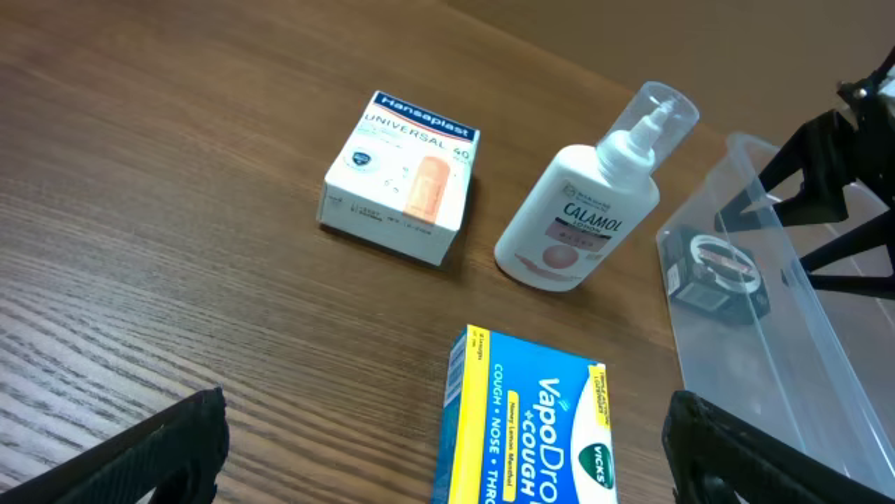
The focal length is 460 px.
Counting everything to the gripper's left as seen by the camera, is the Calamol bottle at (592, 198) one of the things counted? No
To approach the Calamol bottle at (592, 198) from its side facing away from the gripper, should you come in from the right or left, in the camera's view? Right
